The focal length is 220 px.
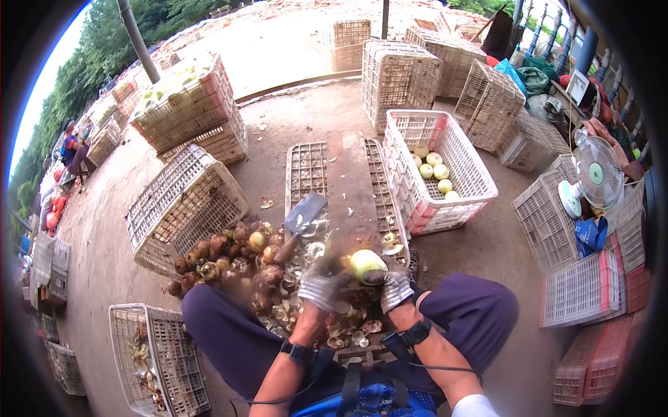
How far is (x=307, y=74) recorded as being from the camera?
1.44 meters

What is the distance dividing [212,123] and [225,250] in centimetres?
61.9

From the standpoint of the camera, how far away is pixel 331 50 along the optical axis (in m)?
1.29

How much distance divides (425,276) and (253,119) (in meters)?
1.38

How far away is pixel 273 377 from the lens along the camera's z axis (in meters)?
0.31

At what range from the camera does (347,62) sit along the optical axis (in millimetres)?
1388

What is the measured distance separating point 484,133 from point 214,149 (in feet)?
5.32

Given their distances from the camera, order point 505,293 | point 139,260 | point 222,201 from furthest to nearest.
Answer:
point 222,201 → point 139,260 → point 505,293

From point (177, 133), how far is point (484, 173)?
57.00 inches

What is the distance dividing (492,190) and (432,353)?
2.238ft

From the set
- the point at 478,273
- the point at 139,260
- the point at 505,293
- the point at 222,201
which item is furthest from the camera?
the point at 222,201

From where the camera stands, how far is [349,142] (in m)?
0.73

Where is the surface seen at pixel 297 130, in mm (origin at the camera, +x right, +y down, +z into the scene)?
(-214, -539, 1209)

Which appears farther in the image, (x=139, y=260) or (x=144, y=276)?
(x=144, y=276)

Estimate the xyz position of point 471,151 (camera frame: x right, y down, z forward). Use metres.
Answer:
(0.610, -0.299, 0.761)

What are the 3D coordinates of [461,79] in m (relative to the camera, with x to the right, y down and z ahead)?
(0.972, -1.063, 1.136)

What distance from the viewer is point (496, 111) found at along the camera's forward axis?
2.763 feet

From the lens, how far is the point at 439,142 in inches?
39.94

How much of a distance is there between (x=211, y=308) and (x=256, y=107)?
4.674 feet

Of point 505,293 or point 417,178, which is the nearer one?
point 505,293

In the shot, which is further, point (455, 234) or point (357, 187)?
point (455, 234)

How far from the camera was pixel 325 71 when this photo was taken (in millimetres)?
1459

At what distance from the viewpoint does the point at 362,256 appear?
43.1cm
